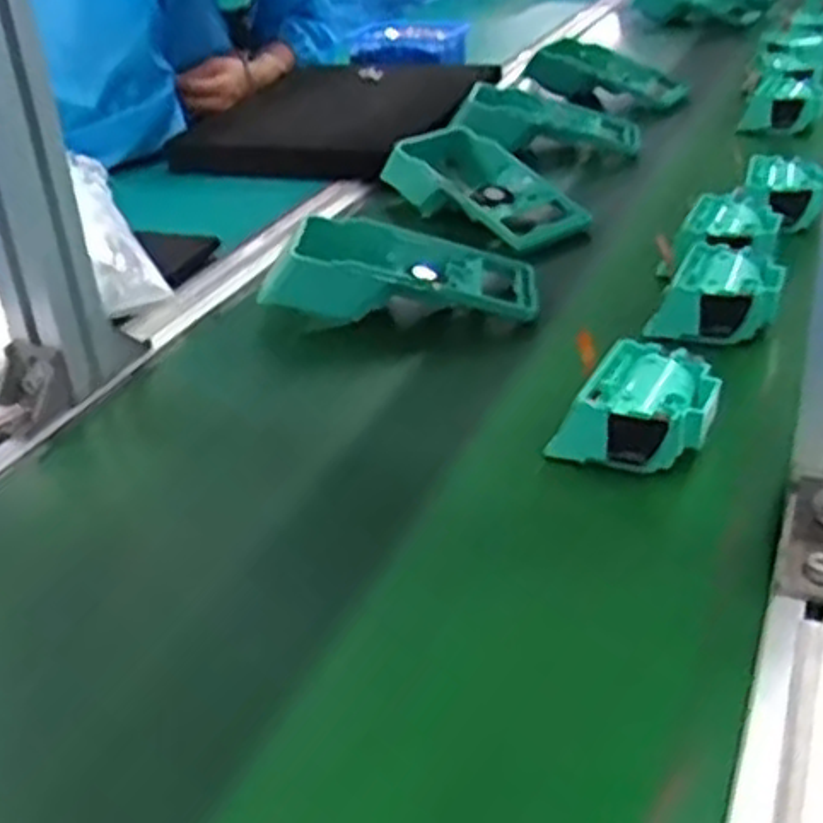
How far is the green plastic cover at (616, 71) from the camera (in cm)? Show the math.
Endpoints: (535, 52), (683, 101)
Actual size ~ 18.1 cm
Size in pixels = sqrt((683 - 535)**2 + (101 - 52)**2) = 156 px
Focal length ~ 1040 px
Distance from the camera = focal length * actual size / size in pixels = 1040 * 18.1 / 156 = 120.7 cm
